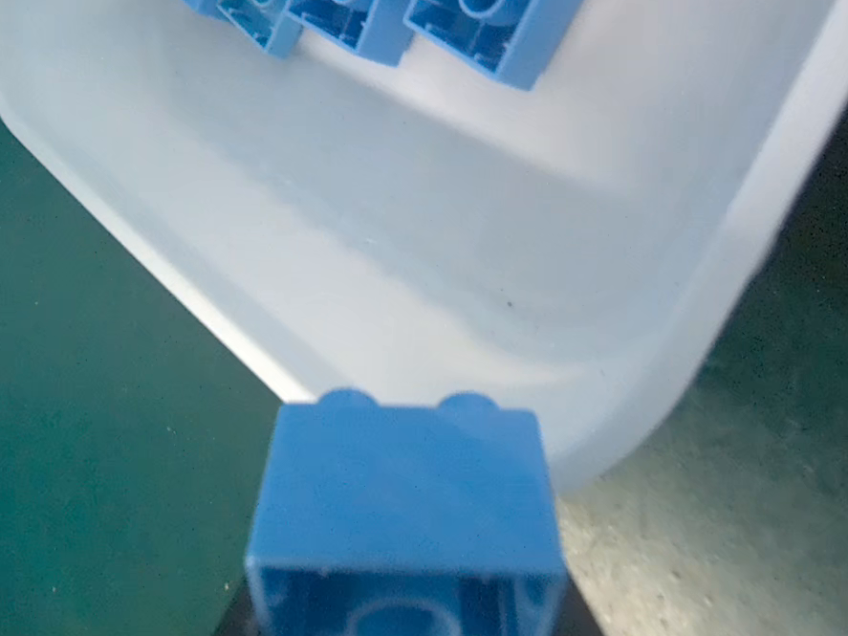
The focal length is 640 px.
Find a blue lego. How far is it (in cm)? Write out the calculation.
Pixel: (404, 540)
Edge pixels: (254, 608), (557, 608)
Apparent size = 557 − 254 = 303 px
Real size ≈ 3.0 cm
Distance from the camera = focal length × real size ÷ apparent size = 640 × 3.0 ÷ 303 = 6.3 cm
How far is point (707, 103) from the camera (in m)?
0.14
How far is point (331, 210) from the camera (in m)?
0.19
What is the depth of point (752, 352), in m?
0.14
